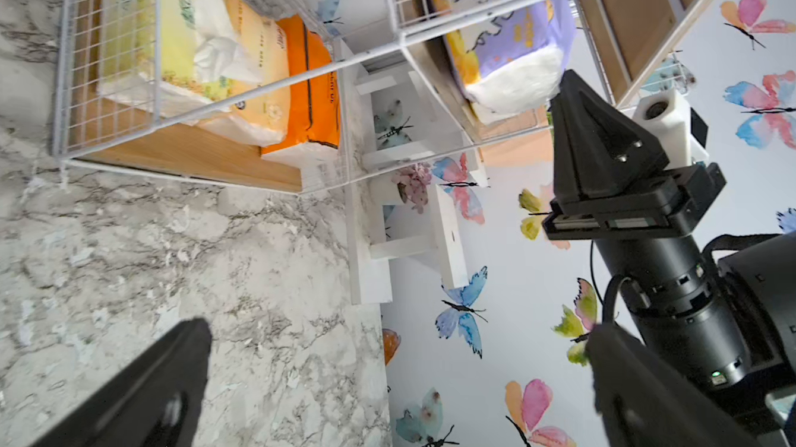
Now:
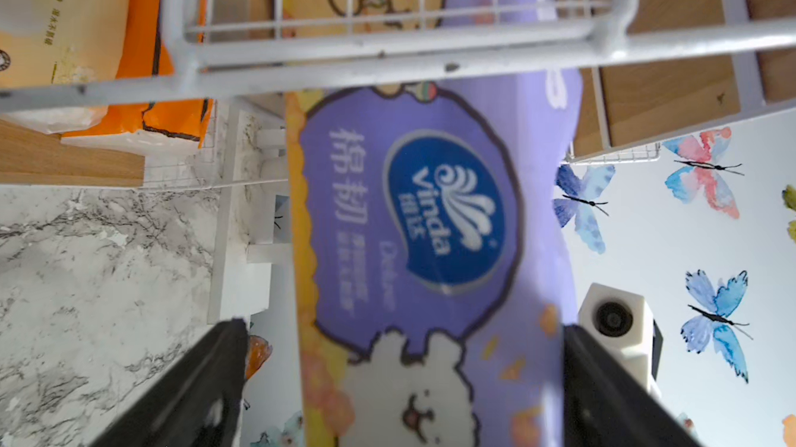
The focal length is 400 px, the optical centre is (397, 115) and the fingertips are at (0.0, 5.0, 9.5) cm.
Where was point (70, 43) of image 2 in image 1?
[267, 91]
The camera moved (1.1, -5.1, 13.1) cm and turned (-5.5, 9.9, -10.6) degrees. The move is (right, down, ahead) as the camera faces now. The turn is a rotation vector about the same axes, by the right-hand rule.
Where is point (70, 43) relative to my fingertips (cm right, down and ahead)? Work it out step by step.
Same point in image 1: (267, 91)
Lens distortion: small
With the camera's turn undone = (267, 91) rotated by (5.5, -9.9, 10.6) degrees = (194, 16)
Parallax in x = 194 − 70 = 124 px
Pixels from centre = 194 − 397 = -203 px
Depth = (focal length × move right − pixels from centre × move ahead) ÷ parallax = (400 × 1.1 − (-203) × 13.1) ÷ 124 = (440 − (-2659.3)) ÷ 124 = 3099.3 ÷ 124 = 25.0 cm
Right of the camera ≈ -20.5 cm
Down from the camera ≈ -4.2 cm
From the fingertips = (right, down, depth) − fingertips = (-20.5, -4.2, 25.0) − (0.0, 5.0, 9.5) = (-20.5, -9.2, 15.5) cm
Between the fingers? no
